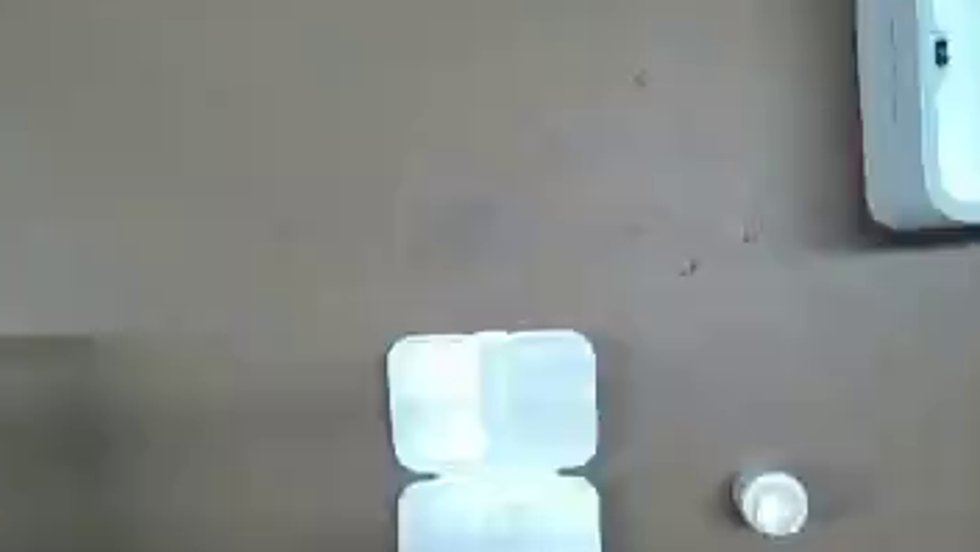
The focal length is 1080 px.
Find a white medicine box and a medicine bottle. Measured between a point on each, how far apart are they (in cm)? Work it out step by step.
White medicine box: at (496, 475), depth ≈ 58.6 cm
Medicine bottle: at (772, 503), depth ≈ 55.1 cm
Gap across the image ≈ 14.4 cm
Depth gap = 58.6 − 55.1 = 3.5 cm
Distance = √(gap across the image² + depth gap²) = √(14.4² + 3.5²) = 14.8 cm
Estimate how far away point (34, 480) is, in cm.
59.8
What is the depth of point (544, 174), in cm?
58.0
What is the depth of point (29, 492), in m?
0.599
